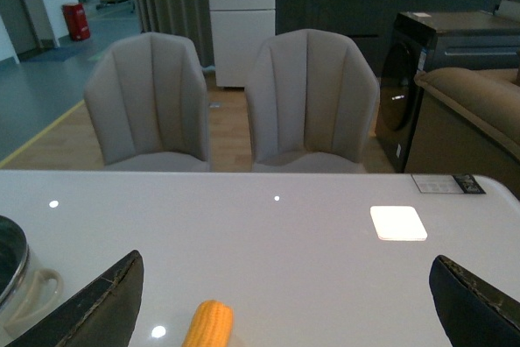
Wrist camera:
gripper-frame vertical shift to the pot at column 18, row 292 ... down by 0.207 m
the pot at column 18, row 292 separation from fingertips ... 0.379 m
